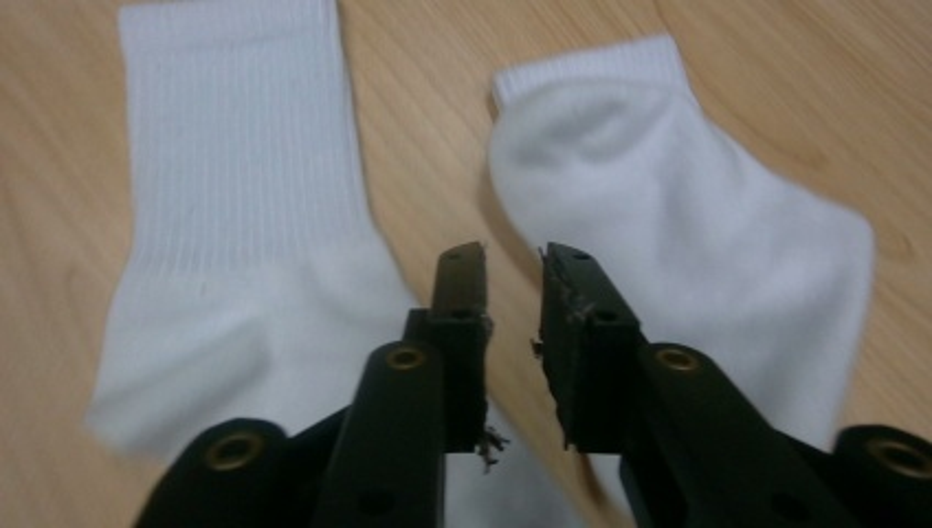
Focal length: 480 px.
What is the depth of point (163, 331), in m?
0.135
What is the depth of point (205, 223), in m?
0.146
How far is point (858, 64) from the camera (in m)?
0.186
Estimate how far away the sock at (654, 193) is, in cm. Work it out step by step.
Physical span ≈ 14.6 cm
Opposite edges: (519, 67), (849, 374)
Span in pixels = sqrt((849 - 519)^2 + (374 - 67)^2) = 451 px
Distance = focal length * physical span / span in pixels = 480 * 14.6 / 451 = 15.5 cm
